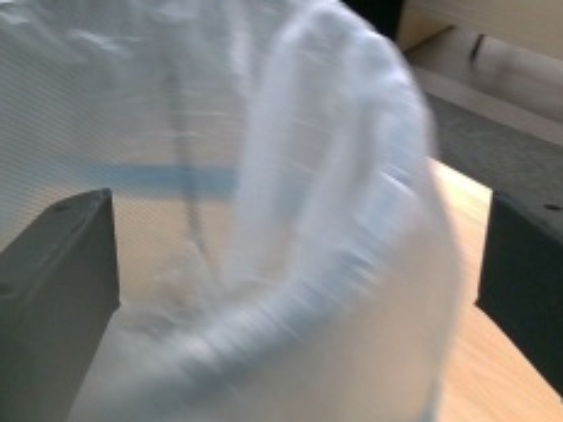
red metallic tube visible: False
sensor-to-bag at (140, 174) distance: 302 mm
